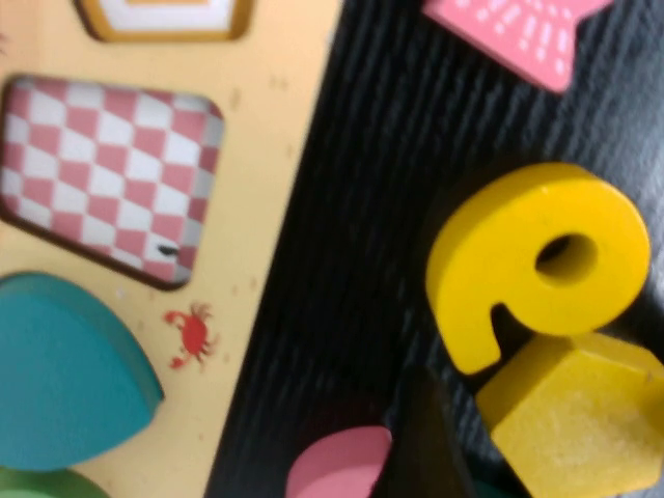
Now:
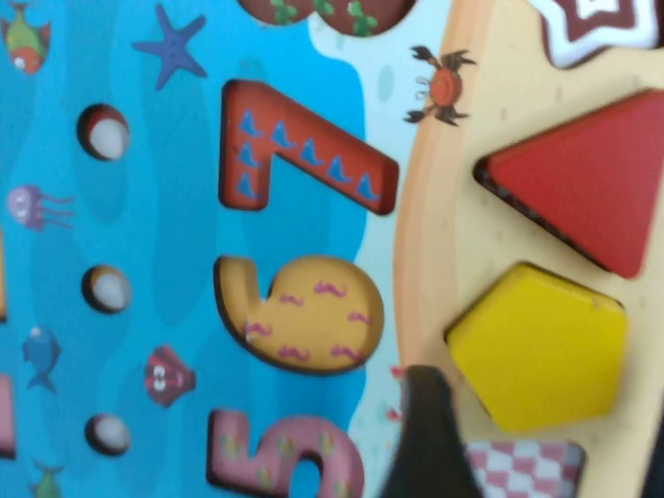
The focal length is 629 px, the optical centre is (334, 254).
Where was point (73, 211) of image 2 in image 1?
out of view
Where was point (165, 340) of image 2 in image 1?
out of view
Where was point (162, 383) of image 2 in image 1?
out of view
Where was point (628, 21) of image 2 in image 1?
out of view
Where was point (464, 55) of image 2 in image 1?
out of view
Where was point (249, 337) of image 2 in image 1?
out of view
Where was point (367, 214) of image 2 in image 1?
out of view
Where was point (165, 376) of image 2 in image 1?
out of view
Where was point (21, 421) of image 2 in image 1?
out of view
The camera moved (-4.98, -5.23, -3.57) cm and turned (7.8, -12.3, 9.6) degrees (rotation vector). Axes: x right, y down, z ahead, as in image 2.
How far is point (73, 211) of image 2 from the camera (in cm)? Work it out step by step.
Match in image 1: out of view, so can't triangulate
Estimated depth ≈ 13.9 cm
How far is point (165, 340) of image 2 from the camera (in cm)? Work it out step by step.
Match in image 1: out of view, so can't triangulate
Estimated depth ≈ 14.5 cm
